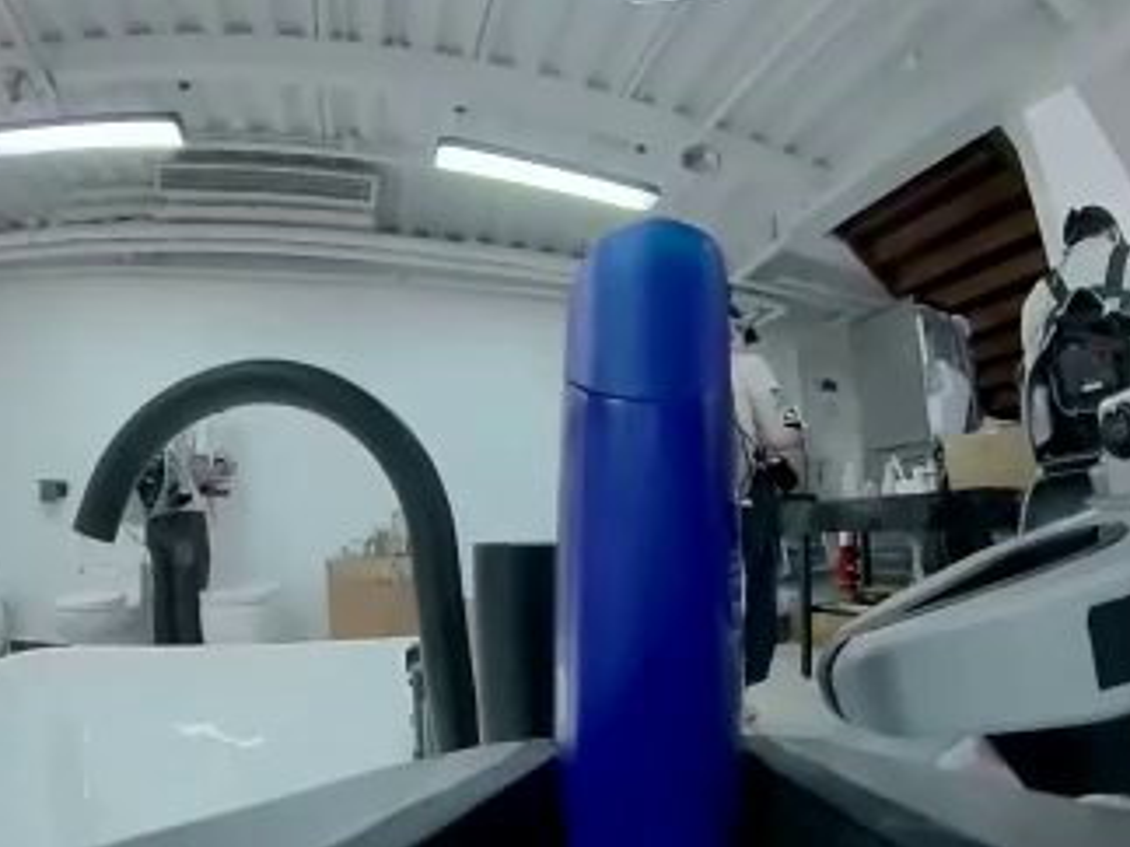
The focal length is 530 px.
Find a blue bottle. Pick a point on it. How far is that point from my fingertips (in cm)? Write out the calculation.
Where the fingertips would meet: pixel (680, 730), depth ≈ 11.0 cm
Blue bottle: pixel (648, 491), depth ≈ 7.7 cm
Forward = object depth - fingertip depth = 7.7 - 11.0 = -3.3 cm
Right of the fingertips ≈ -0.7 cm
Down from the fingertips ≈ -5.3 cm
Straight-line distance = √(forward² + right² + down²) = √((-3.3)² + (-0.7)² + (-5.3)²) = 6.3 cm
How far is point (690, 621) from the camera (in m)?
0.08
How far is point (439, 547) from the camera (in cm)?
24.6
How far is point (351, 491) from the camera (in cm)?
296.8
